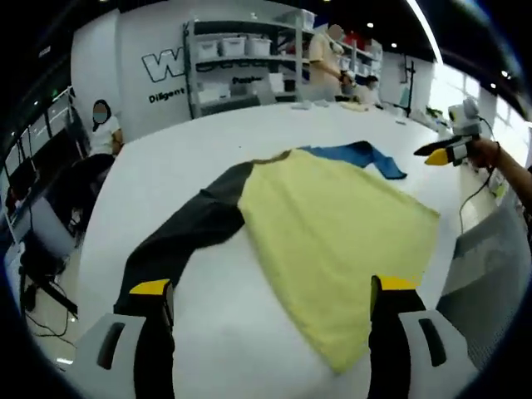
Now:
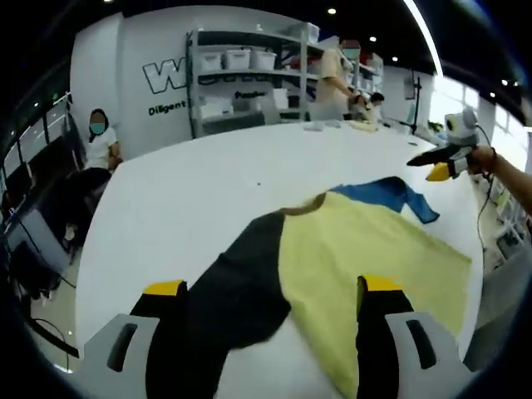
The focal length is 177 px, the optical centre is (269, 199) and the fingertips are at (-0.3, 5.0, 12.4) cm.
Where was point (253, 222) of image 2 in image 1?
[229, 169]
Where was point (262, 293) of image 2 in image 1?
[226, 209]
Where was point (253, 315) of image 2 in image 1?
[217, 222]
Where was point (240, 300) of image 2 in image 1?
[210, 213]
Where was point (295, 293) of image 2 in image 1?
[251, 211]
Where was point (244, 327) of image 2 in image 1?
[209, 230]
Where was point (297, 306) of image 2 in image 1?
[250, 221]
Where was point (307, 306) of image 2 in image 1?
[258, 221]
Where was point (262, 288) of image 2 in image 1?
[226, 205]
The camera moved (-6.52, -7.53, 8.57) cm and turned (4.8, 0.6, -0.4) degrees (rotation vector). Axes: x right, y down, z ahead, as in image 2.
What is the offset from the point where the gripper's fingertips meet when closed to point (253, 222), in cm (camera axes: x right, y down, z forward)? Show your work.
Match in image 1: (229, 169)
Lens distortion: small
With the camera's turn undone = (229, 169) rotated by (-4.8, -0.6, 0.4) degrees = (228, 184)
Parallax in y = 184 − 222 = -38 px
Pixels from centre = 184 − 199 = -15 px
Depth = (focal length × move down − pixels from centre × move ahead) / parallax = (177 × (-7.53) − (-15) × 8.57) / (-38) = (-1332.81 − (-128.55)) / (-38) = -1204.26 / (-38) = 31.7 cm
Right of the camera = (x − centre x) × depth / focal length = (253 − 269) × 31.7 / 177 = -2.9 cm
Down from the camera = (y − centre y) × depth / focal length = (222 − 199) × 31.7 / 177 = 4.1 cm
From the fingertips = (right, down, depth) − fingertips = (-2.9, 4.1, 31.7) − (-0.3, 5.0, 12.4) = (-2.6, -0.9, 19.3) cm
Is that point where the fingertips would close? no
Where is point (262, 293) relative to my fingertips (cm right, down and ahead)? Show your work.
Match in image 1: (226, 209)
Lens distortion: too large to triangulate
Estimated depth ≈ 19.2 cm
Right of the camera ≈ -0.9 cm
Down from the camera ≈ 11.4 cm
From the fingertips = (right, down, depth) − fingertips = (-0.9, 11.4, 19.2) − (-0.3, 5.0, 12.4) = (-0.6, 6.4, 6.8) cm
Is that point where the fingertips would close? no
